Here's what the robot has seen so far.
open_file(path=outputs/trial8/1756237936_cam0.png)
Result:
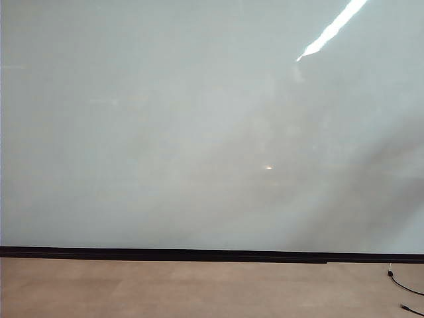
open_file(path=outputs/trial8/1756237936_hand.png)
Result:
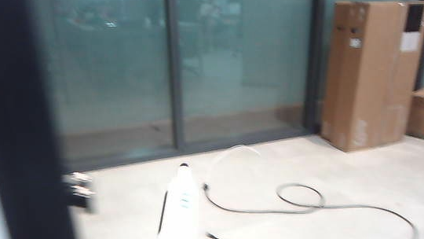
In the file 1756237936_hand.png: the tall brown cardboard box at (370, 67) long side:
1.0 m.
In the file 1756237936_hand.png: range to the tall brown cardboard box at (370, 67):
2.4 m.
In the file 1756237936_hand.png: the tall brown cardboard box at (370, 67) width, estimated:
0.6 m.
